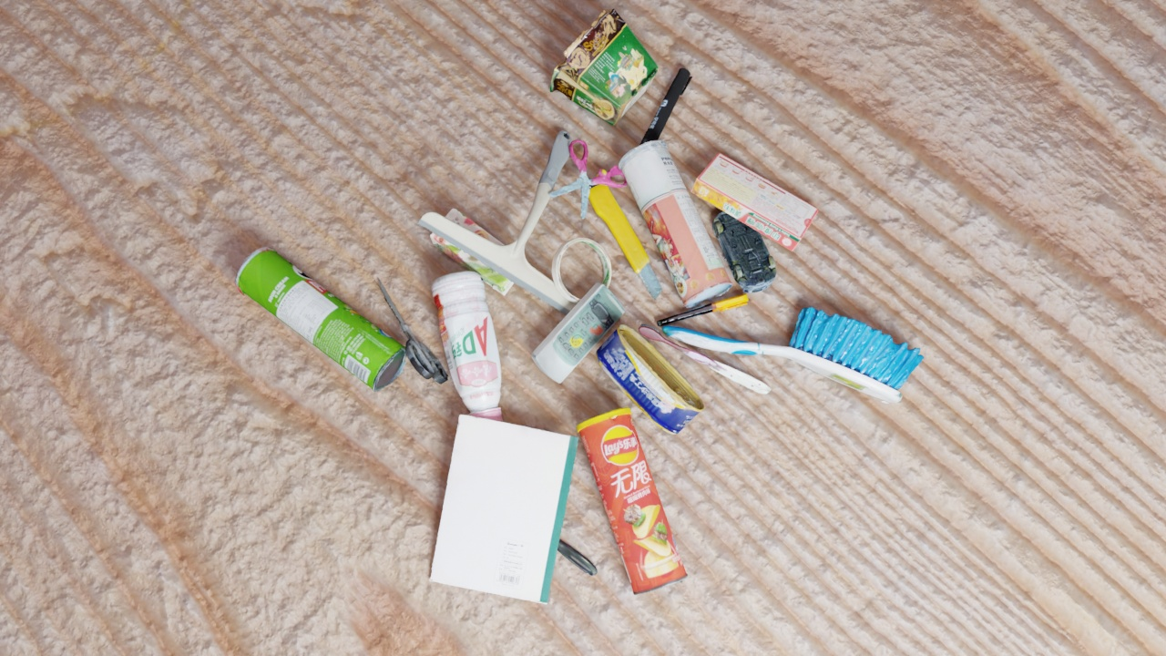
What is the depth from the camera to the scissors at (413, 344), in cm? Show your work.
Opposite edges: (375, 279), (448, 380)
Actual size across the view: about 15.9 cm
Size in pixels = sqrt((448 - 375)^2 + (380 - 279)^2) = 125 px
Focal length: about 840 px
Depth = focal length * actual size / size in pixels = 840 * 15.9 / 125 = 106.8 cm
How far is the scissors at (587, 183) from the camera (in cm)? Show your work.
Opposite edges: (569, 142), (625, 185)
Actual size across the view: about 9.4 cm
Size in pixels = sqrt((625 - 569)^2 + (185 - 142)^2) = 71 px
Depth = focal length * actual size / size in pixels = 840 * 9.4 / 71 = 111.2 cm
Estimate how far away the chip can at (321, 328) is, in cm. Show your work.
Opposite edges: (244, 262), (399, 375)
Actual size across the view: about 24.6 cm
Size in pixels = sqrt((399 - 244)^2 + (375 - 262)^2) = 192 px
Depth = focal length * actual size / size in pixels = 840 * 24.6 / 192 = 107.6 cm
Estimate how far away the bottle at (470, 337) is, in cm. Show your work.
Opposite edges: (453, 273), (487, 418)
Actual size across the view: about 19.0 cm
Size in pixels = sqrt((487 - 453)^2 + (418 - 273)^2) = 149 px
Depth = focal length * actual size / size in pixels = 840 * 19.0 / 149 = 107.1 cm
